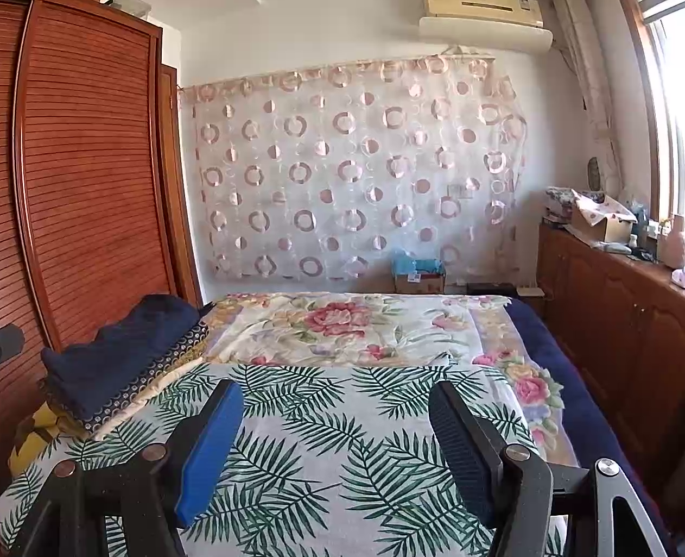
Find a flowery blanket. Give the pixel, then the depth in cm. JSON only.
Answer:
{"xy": [338, 326], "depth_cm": 122.4}

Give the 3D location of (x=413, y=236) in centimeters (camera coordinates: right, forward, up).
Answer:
(44.3, 212.4, 26.8)

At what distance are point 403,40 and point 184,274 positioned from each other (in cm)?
190.7

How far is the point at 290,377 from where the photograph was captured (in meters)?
0.490

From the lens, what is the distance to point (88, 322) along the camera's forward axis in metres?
0.876

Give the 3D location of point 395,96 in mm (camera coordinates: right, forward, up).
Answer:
(335, 1915, 1133)

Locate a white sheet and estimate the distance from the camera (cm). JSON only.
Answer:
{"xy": [316, 473], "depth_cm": 30.8}

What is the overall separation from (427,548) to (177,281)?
4.698 feet

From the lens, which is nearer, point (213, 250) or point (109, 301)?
point (109, 301)

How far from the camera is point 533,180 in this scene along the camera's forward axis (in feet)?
6.251

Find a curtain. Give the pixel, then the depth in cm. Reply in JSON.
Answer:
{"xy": [349, 168], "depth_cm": 207.8}

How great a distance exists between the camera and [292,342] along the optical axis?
1105mm

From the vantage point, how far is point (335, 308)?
139.6cm

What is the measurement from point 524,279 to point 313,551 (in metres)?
2.225

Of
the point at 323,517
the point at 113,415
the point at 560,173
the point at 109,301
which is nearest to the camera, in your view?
the point at 323,517

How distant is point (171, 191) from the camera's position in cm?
135.9

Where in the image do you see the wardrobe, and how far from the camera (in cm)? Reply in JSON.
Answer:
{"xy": [83, 174], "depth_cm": 83.7}

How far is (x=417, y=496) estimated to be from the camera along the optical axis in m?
0.270

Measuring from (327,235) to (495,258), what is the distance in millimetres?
1096

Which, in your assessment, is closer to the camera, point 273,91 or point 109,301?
point 109,301

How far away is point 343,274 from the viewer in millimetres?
2246
